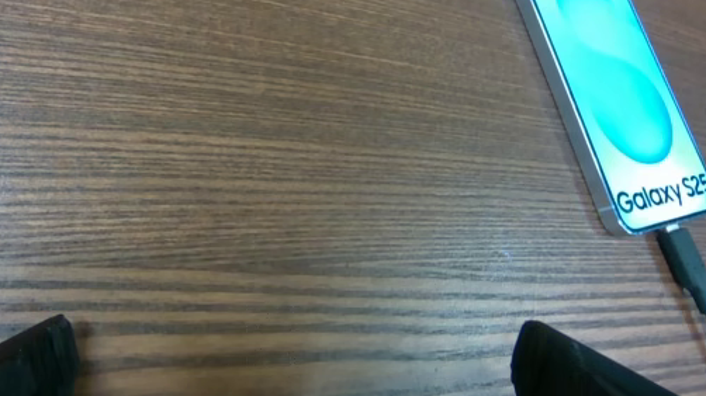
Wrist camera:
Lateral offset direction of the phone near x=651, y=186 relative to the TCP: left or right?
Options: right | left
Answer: right
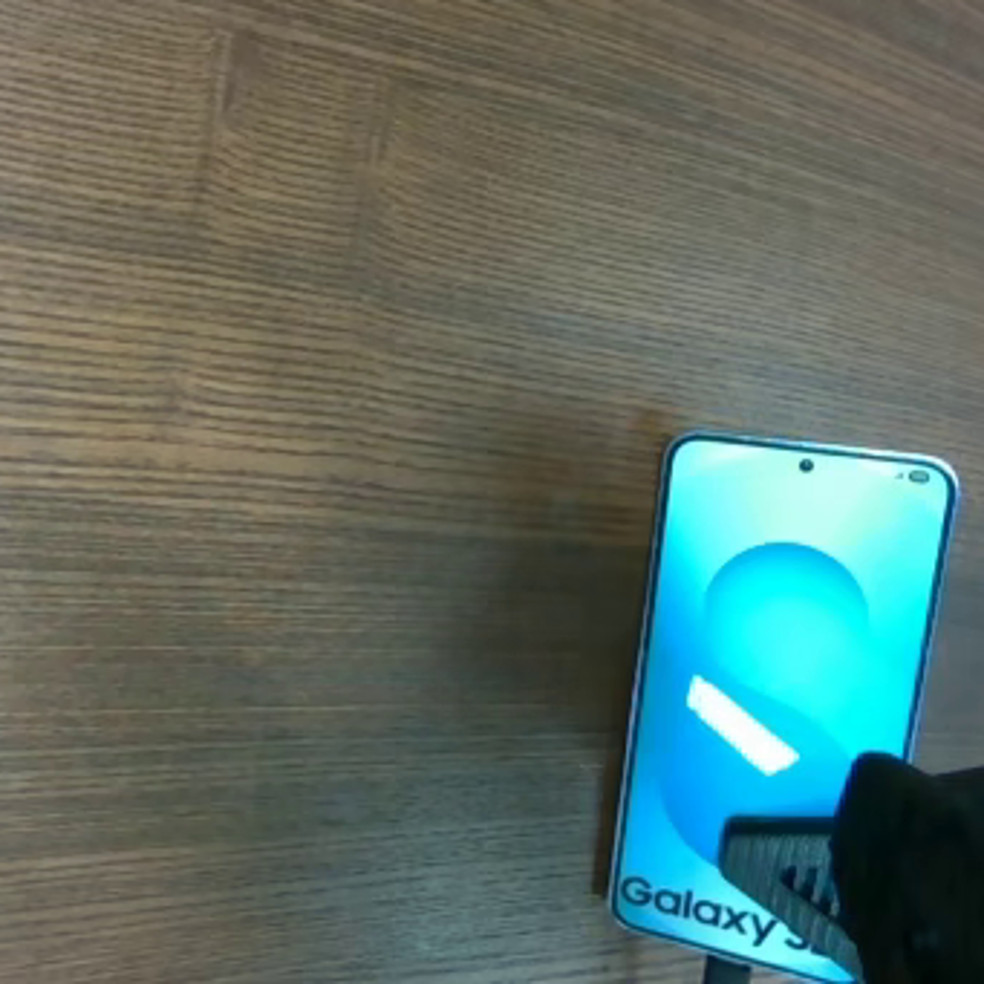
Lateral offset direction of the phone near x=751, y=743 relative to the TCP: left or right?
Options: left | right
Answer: right
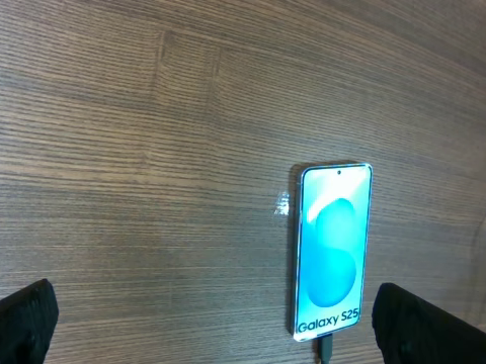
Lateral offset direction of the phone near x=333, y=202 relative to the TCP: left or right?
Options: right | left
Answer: right
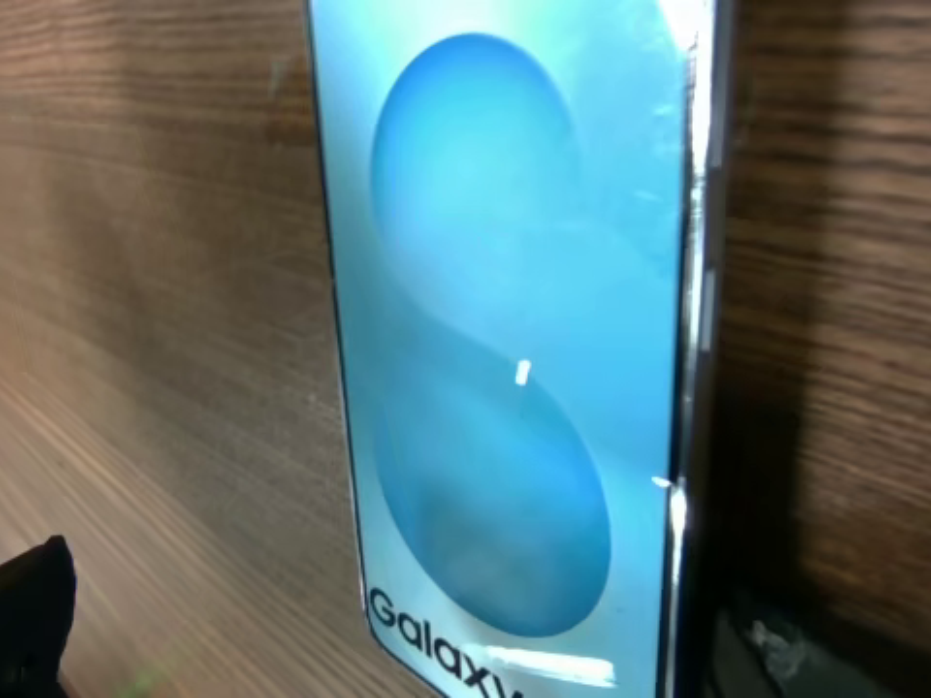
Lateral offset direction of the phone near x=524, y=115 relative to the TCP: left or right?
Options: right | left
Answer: right
